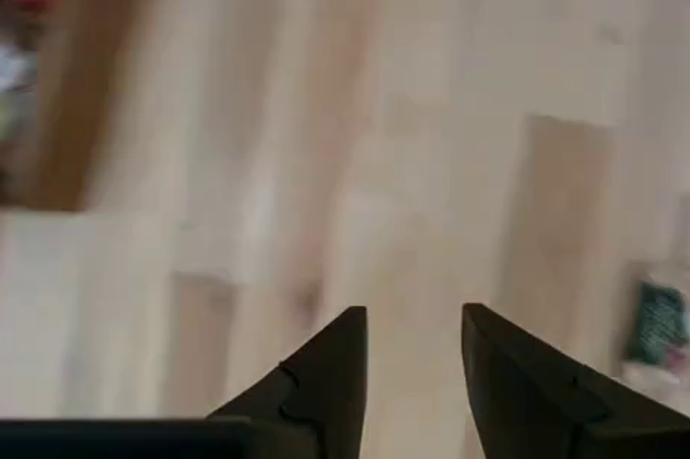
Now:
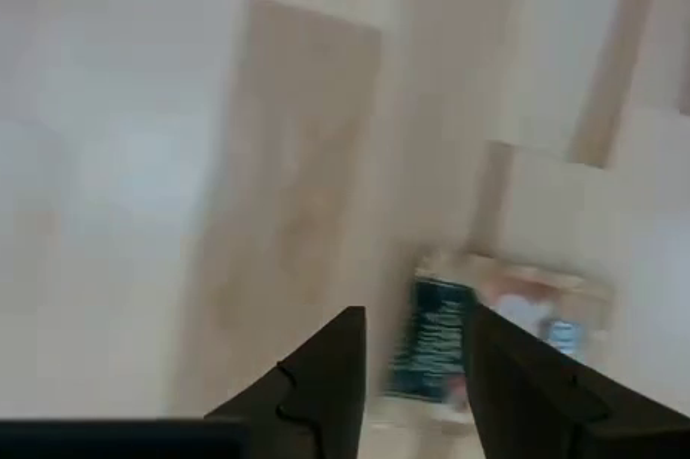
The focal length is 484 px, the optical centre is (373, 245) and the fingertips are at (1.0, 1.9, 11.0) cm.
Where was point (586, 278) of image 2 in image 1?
out of view
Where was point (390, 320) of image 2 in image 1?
[625, 312]
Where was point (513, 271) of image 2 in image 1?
out of view
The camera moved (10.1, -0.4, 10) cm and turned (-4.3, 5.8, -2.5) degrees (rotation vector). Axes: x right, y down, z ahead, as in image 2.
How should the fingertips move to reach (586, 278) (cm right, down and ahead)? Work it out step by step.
In image 1: out of view, so can't triangulate
Estimated depth ≈ 17.7 cm
Right of the camera = (x - centre x) × depth / focal length = (586 - 373) × 17.7 / 484 = 7.8 cm
Down from the camera = (y - centre y) × depth / focal length = (278 - 245) × 17.7 / 484 = 1.2 cm
From the fingertips = (right, down, depth) - fingertips = (7.8, 1.2, 17.7) - (1.0, 1.9, 11.0) = (6.8, -0.7, 6.7) cm
Would the fingertips close on that exact spot? no
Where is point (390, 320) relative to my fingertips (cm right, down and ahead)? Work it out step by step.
In image 1: (625, 312)
Lens distortion: small
Without the rotation = (625, 312) rotated by (4.3, -5.8, 2.5) degrees = (562, 282)
Shift in x = 562 - 390 = 172 px
Pixels from centre = 562 - 373 = 189 px
Depth = (focal length × move right - pixels from centre × move ahead) / shift = (484 × 10.1 - 189 × 10) / 172 = (4888.4 - 1890) / 172 = 2998.4 / 172 = 17.4 cm
Right of the camera = (x - centre x) × depth / focal length = (390 - 373) × 17.4 / 484 = 0.6 cm
Down from the camera = (y - centre y) × depth / focal length = (320 - 245) × 17.4 / 484 = 2.7 cm
From the fingertips = (right, down, depth) - fingertips = (0.6, 2.7, 17.4) - (1.0, 1.9, 11.0) = (-0.4, 0.8, 6.4) cm
Would the fingertips close on that exact spot? no
